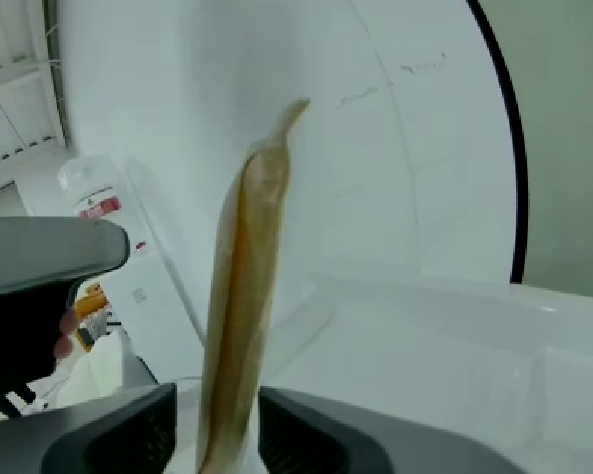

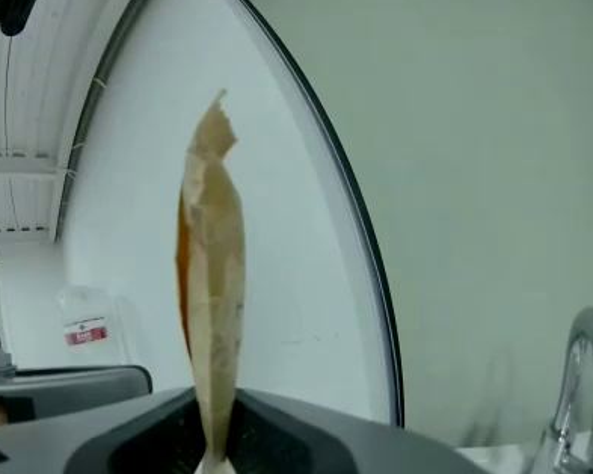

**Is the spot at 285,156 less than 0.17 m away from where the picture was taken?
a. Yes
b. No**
b.

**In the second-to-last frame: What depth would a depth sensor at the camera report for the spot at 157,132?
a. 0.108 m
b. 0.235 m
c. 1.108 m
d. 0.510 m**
d.

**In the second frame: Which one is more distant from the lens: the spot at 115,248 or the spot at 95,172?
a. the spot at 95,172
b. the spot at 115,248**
a.

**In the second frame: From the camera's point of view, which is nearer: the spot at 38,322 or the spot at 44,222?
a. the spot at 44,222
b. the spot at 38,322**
b.

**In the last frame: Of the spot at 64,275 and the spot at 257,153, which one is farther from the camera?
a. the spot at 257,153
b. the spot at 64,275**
b.

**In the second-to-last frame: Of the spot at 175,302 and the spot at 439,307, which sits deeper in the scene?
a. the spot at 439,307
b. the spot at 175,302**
b.

